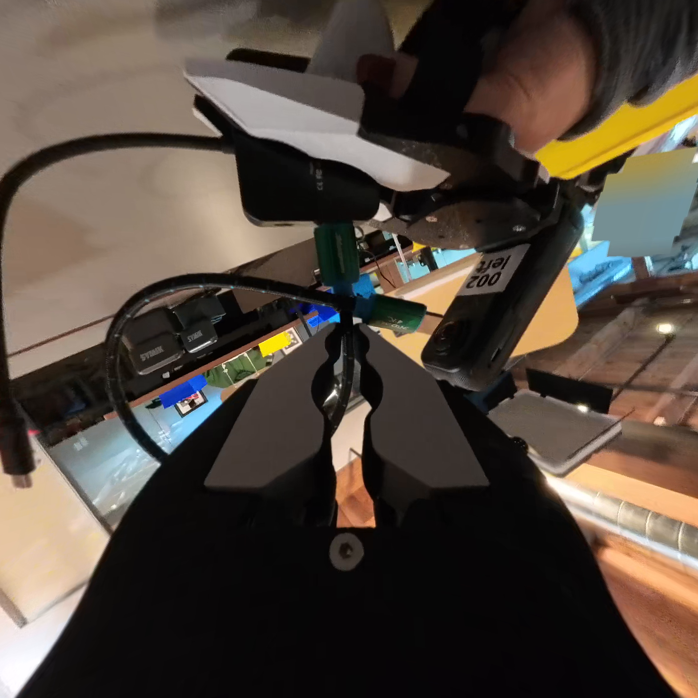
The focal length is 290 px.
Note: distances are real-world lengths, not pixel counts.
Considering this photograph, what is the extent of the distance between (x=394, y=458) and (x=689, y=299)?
713.6 cm

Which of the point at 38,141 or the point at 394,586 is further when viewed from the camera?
the point at 38,141

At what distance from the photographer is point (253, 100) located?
0.10m

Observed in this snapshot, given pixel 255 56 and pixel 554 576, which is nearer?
pixel 554 576

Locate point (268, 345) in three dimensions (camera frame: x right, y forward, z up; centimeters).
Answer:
(-49.9, 181.4, 1.9)

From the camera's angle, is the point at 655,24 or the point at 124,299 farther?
the point at 124,299

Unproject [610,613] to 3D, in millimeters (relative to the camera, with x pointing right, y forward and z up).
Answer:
(41, 46, -42)

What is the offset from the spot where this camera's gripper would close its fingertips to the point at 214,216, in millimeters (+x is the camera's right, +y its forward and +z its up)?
(-121, 110, 106)

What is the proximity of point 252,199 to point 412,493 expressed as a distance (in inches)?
4.72

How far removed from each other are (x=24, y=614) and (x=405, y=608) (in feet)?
16.79

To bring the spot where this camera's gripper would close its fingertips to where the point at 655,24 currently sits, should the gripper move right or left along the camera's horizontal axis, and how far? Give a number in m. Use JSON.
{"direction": "right", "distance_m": 0.118}

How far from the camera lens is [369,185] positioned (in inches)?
5.20

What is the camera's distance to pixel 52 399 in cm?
309.2

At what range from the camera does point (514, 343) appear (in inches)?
5.87

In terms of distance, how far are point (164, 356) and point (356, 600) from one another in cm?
52.4

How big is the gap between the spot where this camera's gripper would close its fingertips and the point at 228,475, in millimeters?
100

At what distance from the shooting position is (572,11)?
110 millimetres

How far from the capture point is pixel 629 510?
1.68 metres

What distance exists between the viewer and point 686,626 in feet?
5.64

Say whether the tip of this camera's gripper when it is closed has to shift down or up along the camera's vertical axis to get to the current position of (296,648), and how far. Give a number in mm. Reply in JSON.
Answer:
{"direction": "down", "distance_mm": 54}

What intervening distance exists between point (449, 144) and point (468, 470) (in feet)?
0.34

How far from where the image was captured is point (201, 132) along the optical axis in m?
0.16

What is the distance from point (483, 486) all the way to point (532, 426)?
85.2 cm

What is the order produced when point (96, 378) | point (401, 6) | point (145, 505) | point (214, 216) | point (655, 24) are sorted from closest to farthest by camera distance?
1. point (145, 505)
2. point (655, 24)
3. point (401, 6)
4. point (214, 216)
5. point (96, 378)

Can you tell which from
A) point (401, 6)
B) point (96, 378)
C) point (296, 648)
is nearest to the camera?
point (296, 648)

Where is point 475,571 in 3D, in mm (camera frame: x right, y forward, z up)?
(21, 48, -36)

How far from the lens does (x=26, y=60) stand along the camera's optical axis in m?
0.10
